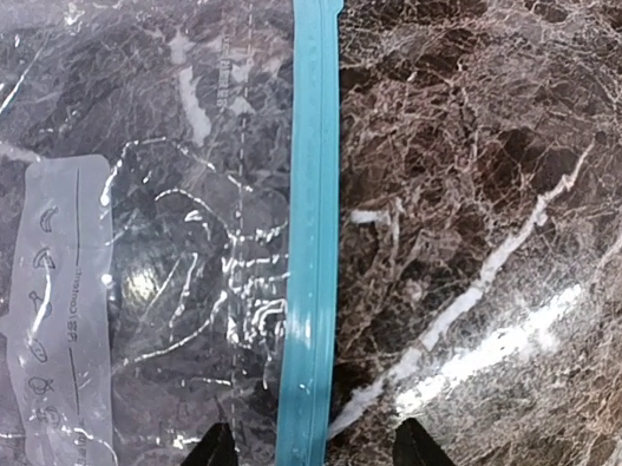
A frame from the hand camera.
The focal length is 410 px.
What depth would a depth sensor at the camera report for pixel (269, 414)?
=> 11.3 cm
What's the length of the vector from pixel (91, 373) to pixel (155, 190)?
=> 6.3 cm
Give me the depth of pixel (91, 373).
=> 11.2 cm
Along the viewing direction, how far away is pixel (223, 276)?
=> 11.3 cm
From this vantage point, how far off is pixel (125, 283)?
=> 11.2 cm
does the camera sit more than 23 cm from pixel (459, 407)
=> No
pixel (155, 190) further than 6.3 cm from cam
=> Yes
